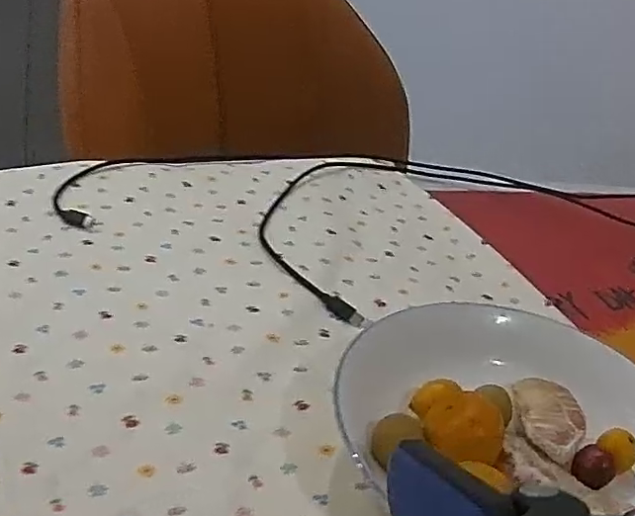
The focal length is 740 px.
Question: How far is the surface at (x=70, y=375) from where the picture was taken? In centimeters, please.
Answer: 36.1 cm from the camera.

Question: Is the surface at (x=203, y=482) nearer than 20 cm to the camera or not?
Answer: No

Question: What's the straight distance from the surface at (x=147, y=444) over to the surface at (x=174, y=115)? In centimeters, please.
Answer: The distance is about 46.8 cm.

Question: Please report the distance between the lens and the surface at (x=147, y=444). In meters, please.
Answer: 0.331 m, roughly.

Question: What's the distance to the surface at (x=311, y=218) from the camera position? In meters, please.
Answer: I'd estimate 0.568 m.

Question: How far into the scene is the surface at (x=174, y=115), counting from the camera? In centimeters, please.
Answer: 73.1 cm or so.

